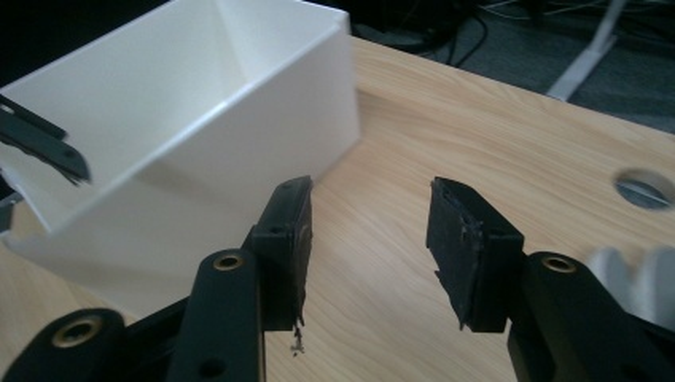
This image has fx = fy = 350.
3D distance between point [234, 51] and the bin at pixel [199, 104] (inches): 3.3
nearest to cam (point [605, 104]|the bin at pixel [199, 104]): bin at pixel [199, 104]
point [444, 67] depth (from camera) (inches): 18.5
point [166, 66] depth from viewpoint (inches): 15.7
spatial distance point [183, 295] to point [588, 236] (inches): 13.9
